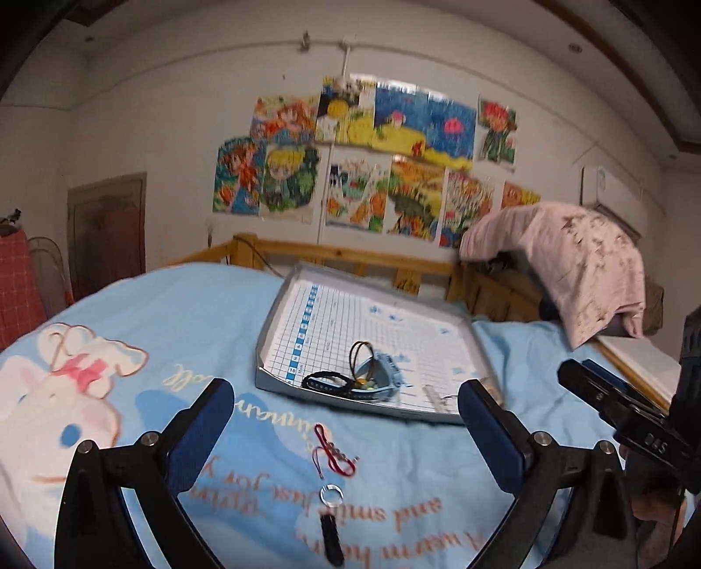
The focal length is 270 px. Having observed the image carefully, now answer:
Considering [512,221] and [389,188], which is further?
[389,188]

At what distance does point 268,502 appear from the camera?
6.73 inches

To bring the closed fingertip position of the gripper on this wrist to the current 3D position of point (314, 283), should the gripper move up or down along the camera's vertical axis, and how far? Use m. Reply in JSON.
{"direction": "up", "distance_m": 0.074}

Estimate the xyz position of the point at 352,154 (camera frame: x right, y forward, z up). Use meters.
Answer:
(0.028, 1.070, 0.673)

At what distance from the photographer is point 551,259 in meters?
0.57

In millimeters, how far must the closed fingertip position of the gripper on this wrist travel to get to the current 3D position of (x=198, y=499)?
157

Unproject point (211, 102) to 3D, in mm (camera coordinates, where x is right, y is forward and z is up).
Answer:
(-680, 942, 1020)

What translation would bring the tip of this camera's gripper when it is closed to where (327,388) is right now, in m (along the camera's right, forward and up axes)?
(-0.021, 0.165, -0.059)

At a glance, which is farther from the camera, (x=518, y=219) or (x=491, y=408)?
(x=518, y=219)

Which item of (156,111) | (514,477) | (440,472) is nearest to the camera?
(514,477)

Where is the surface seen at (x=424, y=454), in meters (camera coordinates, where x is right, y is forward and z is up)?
(0.088, 0.261, -0.168)

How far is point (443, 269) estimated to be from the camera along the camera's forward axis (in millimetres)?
1208

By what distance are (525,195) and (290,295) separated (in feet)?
4.44

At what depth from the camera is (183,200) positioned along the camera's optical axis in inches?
44.15

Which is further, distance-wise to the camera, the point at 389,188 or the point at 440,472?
the point at 389,188

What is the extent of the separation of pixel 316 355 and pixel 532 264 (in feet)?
2.19

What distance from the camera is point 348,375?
34.0 centimetres

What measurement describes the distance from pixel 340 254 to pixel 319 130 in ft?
1.95

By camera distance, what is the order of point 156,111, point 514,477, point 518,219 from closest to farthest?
point 514,477
point 518,219
point 156,111

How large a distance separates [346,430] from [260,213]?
112.0 centimetres

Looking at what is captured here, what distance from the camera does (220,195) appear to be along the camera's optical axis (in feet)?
3.68

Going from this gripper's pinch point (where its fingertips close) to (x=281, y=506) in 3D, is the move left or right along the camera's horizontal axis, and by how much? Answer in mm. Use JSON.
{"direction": "left", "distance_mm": 55}

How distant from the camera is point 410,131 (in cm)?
102.5

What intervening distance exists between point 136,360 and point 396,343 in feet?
1.20

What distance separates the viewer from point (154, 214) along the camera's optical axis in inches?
44.73

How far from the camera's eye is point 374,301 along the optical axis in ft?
1.64

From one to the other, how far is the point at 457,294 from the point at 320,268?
0.94 m
